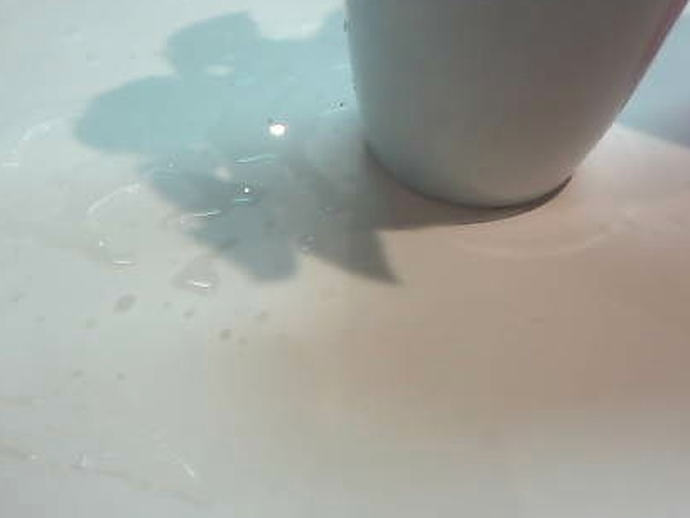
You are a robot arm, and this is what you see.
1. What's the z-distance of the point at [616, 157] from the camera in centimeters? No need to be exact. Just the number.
34
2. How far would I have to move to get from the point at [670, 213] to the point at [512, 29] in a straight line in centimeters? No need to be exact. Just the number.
12
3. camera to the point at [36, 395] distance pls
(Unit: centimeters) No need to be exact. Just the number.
23
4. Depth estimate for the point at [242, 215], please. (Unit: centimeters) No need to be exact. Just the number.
29
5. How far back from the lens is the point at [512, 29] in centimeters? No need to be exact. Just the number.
23
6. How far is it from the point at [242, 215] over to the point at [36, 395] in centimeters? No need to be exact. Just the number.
10
